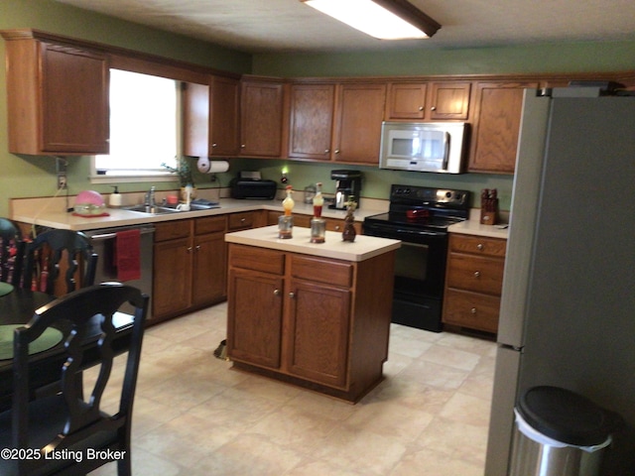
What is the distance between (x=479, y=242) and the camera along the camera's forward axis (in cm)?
420

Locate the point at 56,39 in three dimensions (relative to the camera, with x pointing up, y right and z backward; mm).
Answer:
(1317, -1731, -3492)

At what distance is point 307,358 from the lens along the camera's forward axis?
315 centimetres

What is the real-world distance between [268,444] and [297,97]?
359 centimetres

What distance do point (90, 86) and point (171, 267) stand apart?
147 cm

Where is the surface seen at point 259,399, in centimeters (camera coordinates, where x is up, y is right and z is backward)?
(-95, -34, -311)

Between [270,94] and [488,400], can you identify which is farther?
[270,94]

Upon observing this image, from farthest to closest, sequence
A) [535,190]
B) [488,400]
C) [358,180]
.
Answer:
[358,180] → [488,400] → [535,190]

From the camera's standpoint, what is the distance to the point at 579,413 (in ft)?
5.17

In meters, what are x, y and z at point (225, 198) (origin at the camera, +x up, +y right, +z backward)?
(0.42, -0.97, -5.59)

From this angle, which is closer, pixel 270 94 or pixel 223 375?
pixel 223 375

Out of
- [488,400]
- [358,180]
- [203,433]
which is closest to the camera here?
[203,433]

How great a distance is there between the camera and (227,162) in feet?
17.8

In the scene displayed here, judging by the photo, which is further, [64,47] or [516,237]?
[64,47]

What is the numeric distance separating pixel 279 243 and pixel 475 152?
221 cm

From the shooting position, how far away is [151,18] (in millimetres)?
4160

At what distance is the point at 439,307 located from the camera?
4414 mm

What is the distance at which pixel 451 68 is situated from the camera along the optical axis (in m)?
4.80

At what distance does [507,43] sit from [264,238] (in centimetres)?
277

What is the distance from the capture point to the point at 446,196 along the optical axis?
4875 millimetres

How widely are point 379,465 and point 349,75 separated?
3.88 meters

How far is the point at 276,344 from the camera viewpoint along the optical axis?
324 cm

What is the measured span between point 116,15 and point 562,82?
11.6 ft
